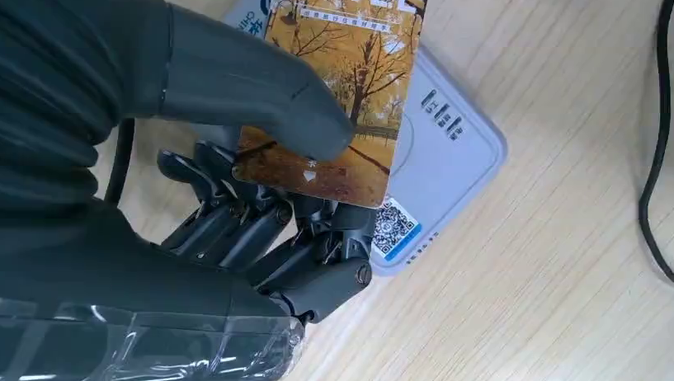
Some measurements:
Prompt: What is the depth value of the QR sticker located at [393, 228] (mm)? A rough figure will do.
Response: Approx. 157 mm.

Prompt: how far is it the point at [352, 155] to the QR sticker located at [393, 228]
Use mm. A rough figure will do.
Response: Approx. 49 mm.

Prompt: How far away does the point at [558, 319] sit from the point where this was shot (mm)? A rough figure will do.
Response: Approx. 216 mm.

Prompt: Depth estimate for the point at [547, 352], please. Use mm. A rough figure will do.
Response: Approx. 221 mm.

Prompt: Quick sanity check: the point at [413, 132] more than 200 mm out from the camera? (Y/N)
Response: N.

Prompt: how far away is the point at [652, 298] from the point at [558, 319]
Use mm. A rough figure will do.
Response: Approx. 67 mm.

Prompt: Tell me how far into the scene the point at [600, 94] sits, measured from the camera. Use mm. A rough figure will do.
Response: Approx. 185 mm.

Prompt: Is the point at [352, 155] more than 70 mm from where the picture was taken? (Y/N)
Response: Y.

